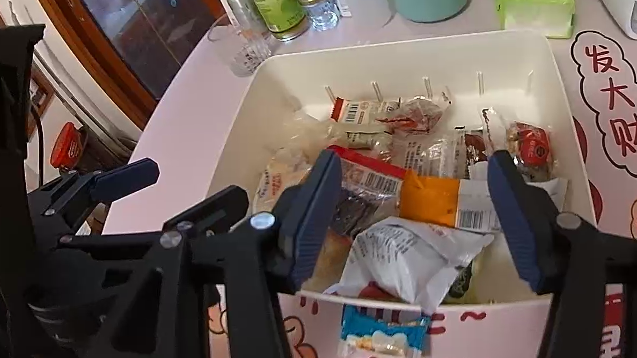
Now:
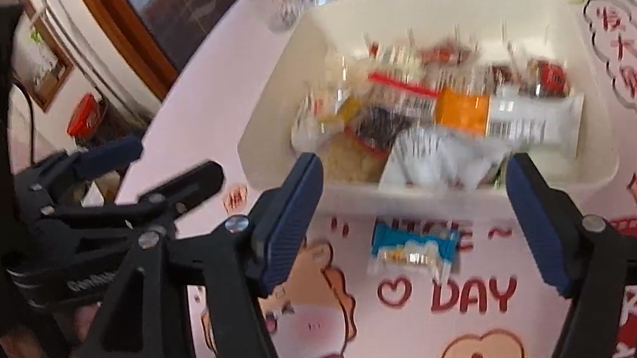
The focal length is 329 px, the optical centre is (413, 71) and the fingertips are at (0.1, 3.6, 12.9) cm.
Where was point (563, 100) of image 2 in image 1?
[545, 180]
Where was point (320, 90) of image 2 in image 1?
[278, 162]
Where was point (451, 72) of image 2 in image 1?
[419, 142]
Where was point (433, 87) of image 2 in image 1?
[399, 163]
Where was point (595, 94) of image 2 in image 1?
[581, 170]
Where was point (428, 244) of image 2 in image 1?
[396, 336]
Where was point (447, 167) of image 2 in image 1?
[409, 278]
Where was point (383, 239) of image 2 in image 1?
[352, 324]
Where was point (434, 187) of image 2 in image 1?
[399, 291]
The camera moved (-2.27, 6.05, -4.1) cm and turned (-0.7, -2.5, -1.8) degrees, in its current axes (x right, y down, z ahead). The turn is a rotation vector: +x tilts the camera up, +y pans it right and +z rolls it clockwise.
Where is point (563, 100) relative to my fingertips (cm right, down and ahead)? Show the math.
Same point in image 1: (545, 180)
Lens distortion: too large to triangulate
Depth by eye ≈ 26.3 cm
Right of the camera ≈ 12.9 cm
Down from the camera ≈ 2.6 cm
From the fingertips = (right, down, depth) - fingertips = (12.9, 2.6, 26.3) - (0.1, 3.6, 12.9) = (12.8, -1.0, 13.4) cm
Between the fingers? no
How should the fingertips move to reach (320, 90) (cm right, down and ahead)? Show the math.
Same point in image 1: (278, 162)
Lens distortion: too large to triangulate
Depth by eye ≈ 33.1 cm
Right of the camera ≈ -9.7 cm
Down from the camera ≈ 2.0 cm
From the fingertips = (right, down, depth) - fingertips = (-9.7, 2.0, 33.1) - (0.1, 3.6, 12.9) = (-9.8, -1.6, 20.2) cm
Between the fingers? no
